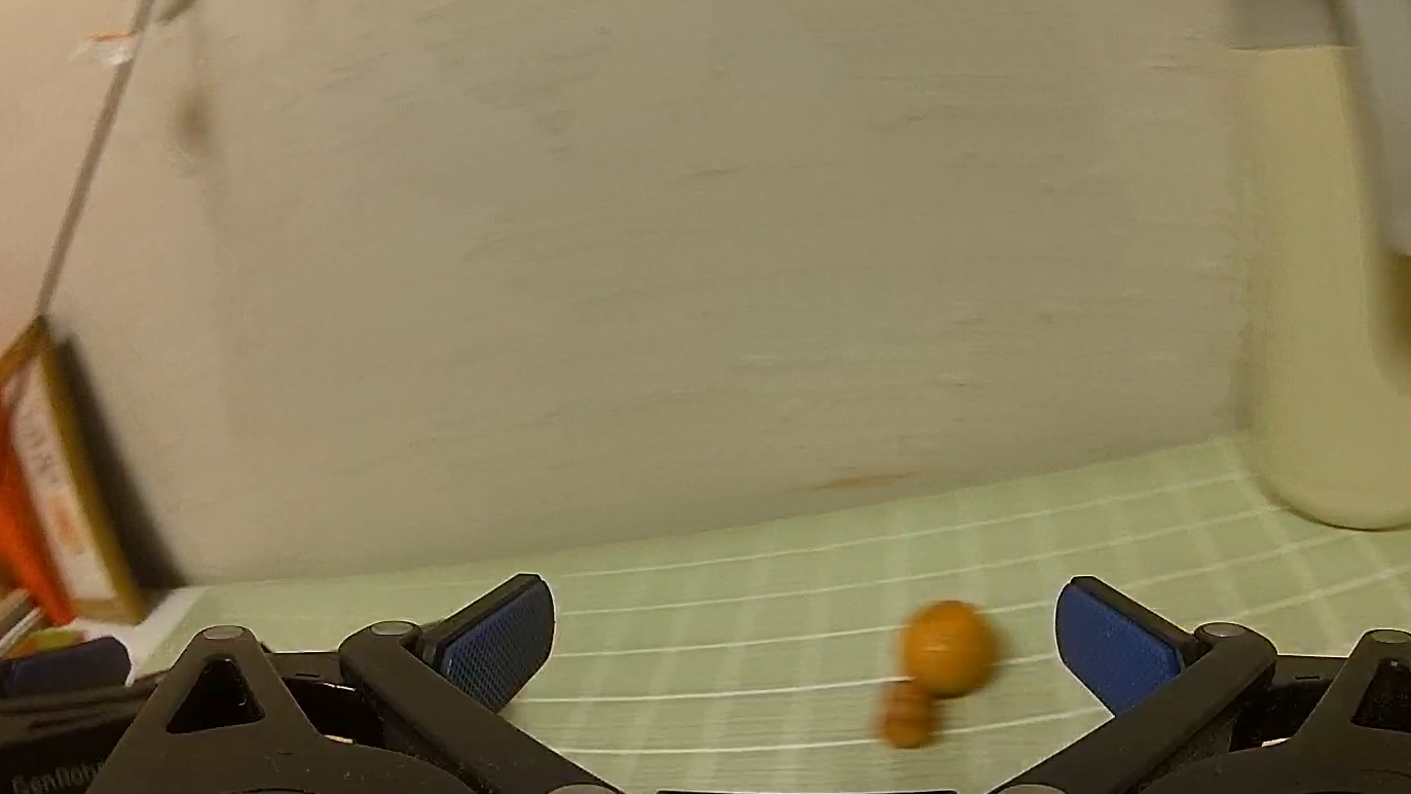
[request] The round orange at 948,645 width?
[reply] 3.7 cm
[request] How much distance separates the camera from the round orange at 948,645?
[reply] 27.5 cm
